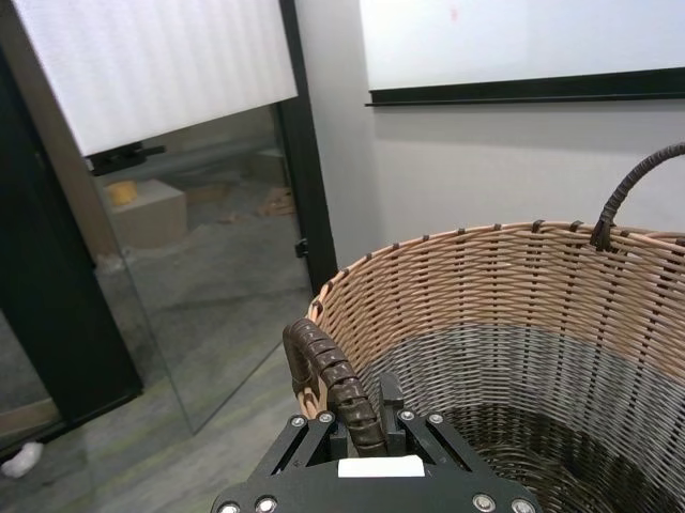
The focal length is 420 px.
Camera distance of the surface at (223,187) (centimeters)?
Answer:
151.3 centimeters from the camera.
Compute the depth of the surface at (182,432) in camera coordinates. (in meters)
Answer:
It's 1.582 meters away.
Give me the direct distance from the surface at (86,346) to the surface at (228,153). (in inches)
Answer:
Around 35.1 inches, point to point.
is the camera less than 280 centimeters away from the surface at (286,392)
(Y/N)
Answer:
Y
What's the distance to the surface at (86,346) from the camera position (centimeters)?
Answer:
Depth: 154.7 centimeters.
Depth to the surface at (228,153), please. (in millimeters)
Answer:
1486 millimeters, roughly.
